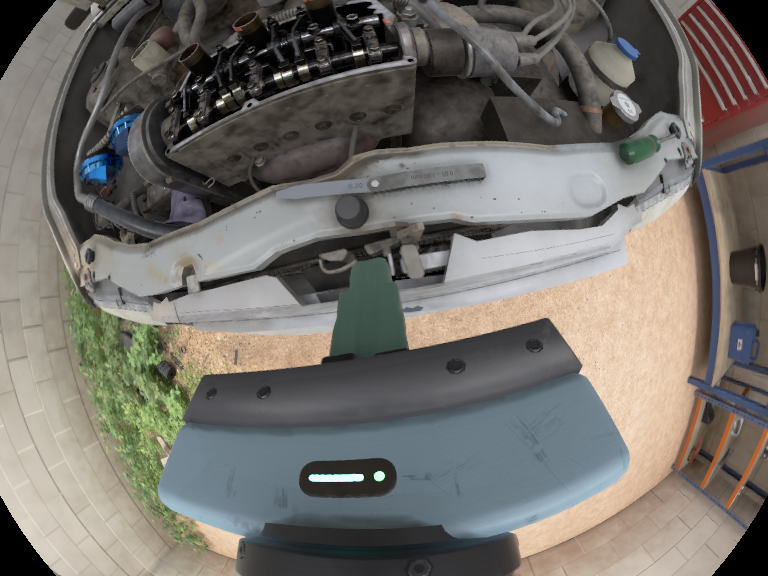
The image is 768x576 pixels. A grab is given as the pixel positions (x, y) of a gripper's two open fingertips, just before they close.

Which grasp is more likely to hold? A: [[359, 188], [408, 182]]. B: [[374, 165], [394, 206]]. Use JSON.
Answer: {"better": "B", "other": "too_narrow"}

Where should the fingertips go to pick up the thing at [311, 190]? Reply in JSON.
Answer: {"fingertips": [[392, 160], [393, 208]]}

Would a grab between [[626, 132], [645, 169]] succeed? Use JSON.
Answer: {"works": true}

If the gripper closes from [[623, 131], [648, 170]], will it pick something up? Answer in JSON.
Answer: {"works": true}

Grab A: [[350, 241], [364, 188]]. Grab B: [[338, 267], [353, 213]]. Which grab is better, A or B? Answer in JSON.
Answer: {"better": "A", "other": "finger_hits_object"}

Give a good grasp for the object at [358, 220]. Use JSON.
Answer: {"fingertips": [[332, 230], [374, 197]]}

